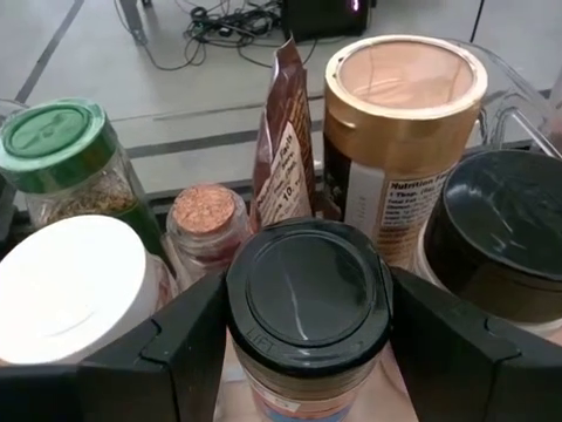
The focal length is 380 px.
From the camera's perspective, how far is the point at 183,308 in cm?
7.8

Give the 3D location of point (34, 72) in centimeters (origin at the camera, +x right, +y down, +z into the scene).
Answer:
(-146.0, -82.1, 217.9)

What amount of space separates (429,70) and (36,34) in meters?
3.148

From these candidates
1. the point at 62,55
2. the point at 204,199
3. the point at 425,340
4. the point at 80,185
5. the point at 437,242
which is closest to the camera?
the point at 425,340

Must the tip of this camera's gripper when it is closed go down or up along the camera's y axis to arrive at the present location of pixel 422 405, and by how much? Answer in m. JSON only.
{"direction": "down", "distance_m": 0.022}

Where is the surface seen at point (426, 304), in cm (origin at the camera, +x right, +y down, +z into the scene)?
(3.1, 2.0, 8.1)

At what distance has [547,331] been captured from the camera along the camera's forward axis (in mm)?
103

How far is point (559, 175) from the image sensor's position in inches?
4.06

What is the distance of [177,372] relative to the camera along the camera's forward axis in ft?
0.200

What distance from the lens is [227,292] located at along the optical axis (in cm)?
9.3

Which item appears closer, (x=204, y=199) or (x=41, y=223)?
(x=41, y=223)

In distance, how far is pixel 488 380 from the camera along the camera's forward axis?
6.1 cm

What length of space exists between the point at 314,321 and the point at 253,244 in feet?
0.085

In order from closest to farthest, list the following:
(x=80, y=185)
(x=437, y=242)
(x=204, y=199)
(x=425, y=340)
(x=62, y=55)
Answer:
1. (x=425, y=340)
2. (x=437, y=242)
3. (x=80, y=185)
4. (x=204, y=199)
5. (x=62, y=55)

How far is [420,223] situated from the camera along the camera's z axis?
16.3 centimetres

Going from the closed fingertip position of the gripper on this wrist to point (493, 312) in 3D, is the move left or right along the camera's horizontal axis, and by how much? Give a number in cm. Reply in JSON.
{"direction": "right", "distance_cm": 4.9}

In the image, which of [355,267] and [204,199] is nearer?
[355,267]

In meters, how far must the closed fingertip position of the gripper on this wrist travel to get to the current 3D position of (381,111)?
0.062

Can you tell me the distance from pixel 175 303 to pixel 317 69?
2.007 meters

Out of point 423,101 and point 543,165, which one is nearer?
point 543,165

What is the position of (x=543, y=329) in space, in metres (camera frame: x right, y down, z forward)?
(0.069, 0.031, 0.101)

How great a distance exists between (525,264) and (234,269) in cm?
6.8

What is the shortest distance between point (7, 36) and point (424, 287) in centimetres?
334.1

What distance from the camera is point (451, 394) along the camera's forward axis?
72 mm

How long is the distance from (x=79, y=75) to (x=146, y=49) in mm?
418

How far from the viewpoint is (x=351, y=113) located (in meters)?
0.131

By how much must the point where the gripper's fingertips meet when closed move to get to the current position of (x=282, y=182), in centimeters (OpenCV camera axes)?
(-0.5, -3.0, 1.9)
